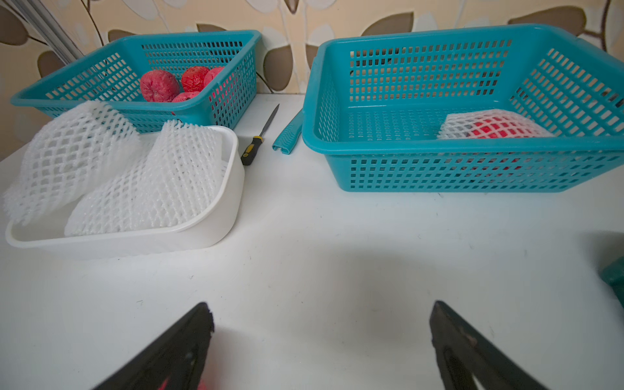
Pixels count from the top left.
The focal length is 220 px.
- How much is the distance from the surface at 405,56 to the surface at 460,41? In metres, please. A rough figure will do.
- 0.08 metres or so.
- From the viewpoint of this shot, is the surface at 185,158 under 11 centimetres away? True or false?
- false
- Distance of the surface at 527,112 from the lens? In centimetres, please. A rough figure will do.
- The depth is 33 centimetres.
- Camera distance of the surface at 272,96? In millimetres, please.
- Close to 495 millimetres.
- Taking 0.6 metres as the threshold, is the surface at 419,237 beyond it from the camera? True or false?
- false
